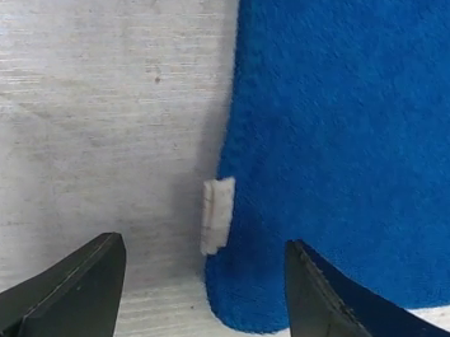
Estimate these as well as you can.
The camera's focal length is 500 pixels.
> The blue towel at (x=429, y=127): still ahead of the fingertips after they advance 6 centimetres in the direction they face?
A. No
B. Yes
A.
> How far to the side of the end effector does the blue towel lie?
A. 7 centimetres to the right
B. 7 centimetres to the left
A.
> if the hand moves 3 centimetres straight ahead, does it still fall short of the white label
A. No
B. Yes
A.
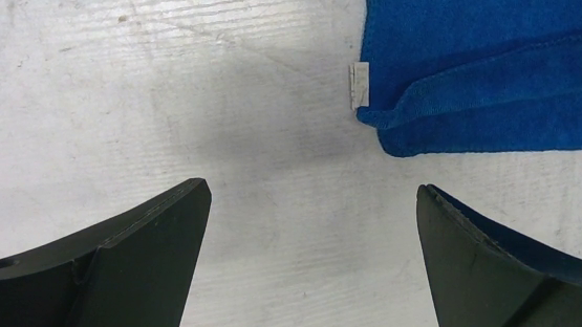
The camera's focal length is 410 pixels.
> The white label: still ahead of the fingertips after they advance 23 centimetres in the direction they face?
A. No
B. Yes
A.
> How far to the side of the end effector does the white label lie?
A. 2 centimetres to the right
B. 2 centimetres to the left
A.
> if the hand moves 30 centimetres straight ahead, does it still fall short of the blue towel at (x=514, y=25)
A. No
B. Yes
A.
